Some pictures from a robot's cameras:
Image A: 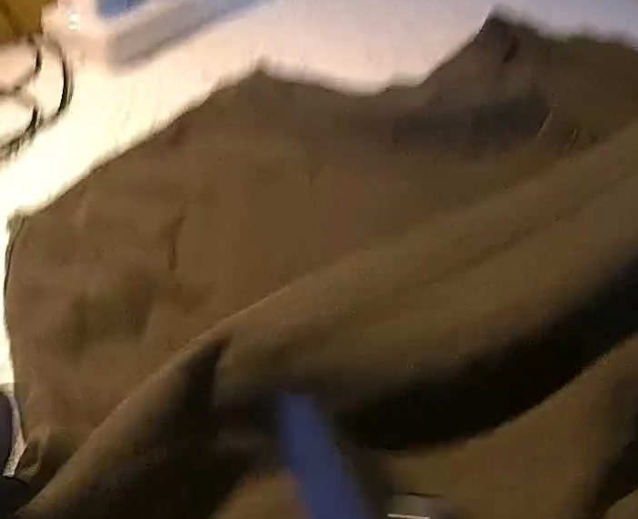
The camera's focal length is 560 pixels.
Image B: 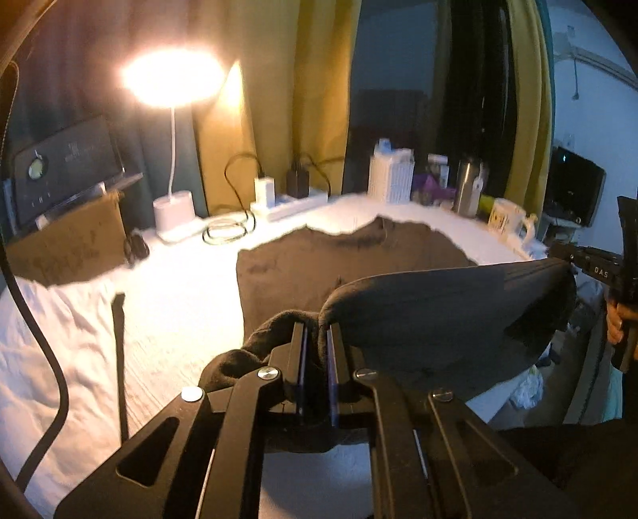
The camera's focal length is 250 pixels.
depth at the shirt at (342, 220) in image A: 0.219 metres
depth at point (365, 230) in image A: 0.216 metres
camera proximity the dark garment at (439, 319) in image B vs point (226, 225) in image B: The dark garment at (439, 319) in image B
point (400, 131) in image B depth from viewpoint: 0.714 metres
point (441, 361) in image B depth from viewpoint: 0.151 metres
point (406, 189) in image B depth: 0.616 metres
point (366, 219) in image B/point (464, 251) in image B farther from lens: Point (366, 219) in image B
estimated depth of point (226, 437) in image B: 0.049 metres
